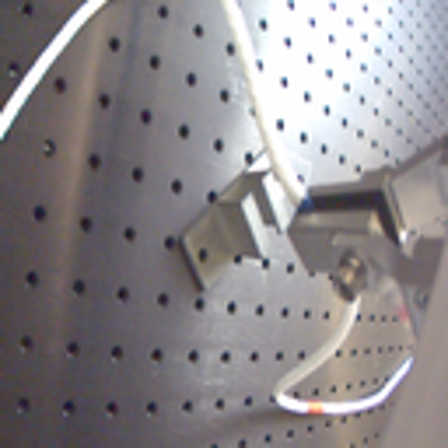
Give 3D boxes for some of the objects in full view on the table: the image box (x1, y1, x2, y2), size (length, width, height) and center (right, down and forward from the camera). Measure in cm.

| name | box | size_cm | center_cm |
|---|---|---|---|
| metal bracket | [182, 158, 294, 287] | [8.7, 3.6, 2.9] | [1.8, -0.4, 22.4] |

